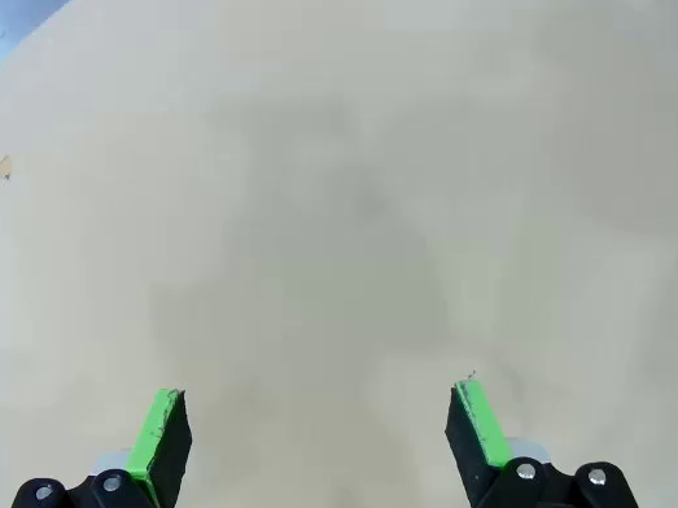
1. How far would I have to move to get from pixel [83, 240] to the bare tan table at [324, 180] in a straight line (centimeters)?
15.1
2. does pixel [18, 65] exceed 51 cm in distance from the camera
No
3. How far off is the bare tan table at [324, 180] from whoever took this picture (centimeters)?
25.3
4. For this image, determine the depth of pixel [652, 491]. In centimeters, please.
21.5
